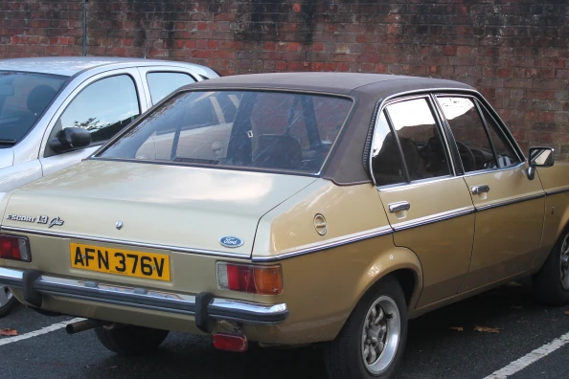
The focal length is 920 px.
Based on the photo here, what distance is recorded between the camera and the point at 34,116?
6627 mm

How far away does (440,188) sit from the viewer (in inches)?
207

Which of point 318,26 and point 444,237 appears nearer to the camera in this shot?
point 444,237

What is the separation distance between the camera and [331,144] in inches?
188

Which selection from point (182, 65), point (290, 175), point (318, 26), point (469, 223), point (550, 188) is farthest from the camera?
point (318, 26)

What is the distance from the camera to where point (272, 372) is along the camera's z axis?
5.26 meters

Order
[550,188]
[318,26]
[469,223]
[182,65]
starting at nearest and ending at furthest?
[469,223]
[550,188]
[182,65]
[318,26]

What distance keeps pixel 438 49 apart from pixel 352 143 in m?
4.89

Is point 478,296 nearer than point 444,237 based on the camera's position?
No

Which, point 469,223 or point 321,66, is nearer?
point 469,223

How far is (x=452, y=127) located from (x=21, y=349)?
298cm

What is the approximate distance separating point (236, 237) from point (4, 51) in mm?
8625

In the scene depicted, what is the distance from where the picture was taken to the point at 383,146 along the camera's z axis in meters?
4.97

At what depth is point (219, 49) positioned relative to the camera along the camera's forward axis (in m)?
10.5

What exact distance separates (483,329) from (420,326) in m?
0.43

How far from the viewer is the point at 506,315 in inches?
263

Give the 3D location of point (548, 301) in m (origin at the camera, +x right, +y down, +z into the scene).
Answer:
(1.97, 0.84, 6.84)

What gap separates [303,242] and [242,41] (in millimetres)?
6499

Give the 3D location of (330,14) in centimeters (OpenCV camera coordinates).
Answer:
(50, -186, 982)

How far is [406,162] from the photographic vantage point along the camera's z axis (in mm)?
5094

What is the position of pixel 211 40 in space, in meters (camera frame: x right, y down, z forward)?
(-0.83, -1.70, 10.53)

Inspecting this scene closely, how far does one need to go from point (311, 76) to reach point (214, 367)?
1810 mm

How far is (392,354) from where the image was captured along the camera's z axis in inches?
194
